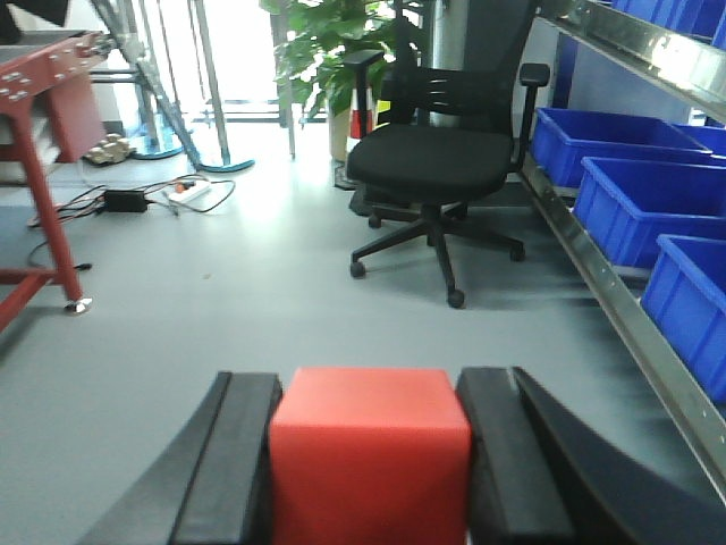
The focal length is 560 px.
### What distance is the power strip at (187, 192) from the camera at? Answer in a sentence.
From where the picture was taken, the power strip at (187, 192) is about 2.55 m away.

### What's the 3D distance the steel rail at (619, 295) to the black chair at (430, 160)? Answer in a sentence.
The 3D distance between the steel rail at (619, 295) and the black chair at (430, 160) comes to 0.69 m.

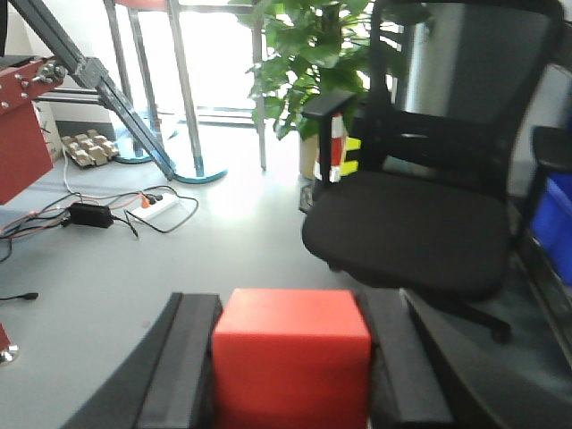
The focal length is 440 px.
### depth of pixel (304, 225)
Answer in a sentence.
The range from the camera to pixel (304, 225) is 1.12 m.

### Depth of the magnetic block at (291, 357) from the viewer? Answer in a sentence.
In camera coordinates, the magnetic block at (291, 357) has a depth of 0.09 m.

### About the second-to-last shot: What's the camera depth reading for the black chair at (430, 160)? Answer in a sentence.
The camera is separated from the black chair at (430, 160) by 1.73 m.

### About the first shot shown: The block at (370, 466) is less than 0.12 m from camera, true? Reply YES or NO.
YES.

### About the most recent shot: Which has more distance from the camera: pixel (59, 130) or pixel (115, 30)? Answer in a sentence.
Checking pixel (115, 30) against pixel (59, 130), the farther from the camera turns out to be pixel (59, 130).

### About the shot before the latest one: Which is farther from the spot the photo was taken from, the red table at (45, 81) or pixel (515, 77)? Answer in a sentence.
Between pixel (515, 77) and the red table at (45, 81), the one that lies farther from the camera is pixel (515, 77).

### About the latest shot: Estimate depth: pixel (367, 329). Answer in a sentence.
From where the picture was taken, pixel (367, 329) is about 0.09 m away.

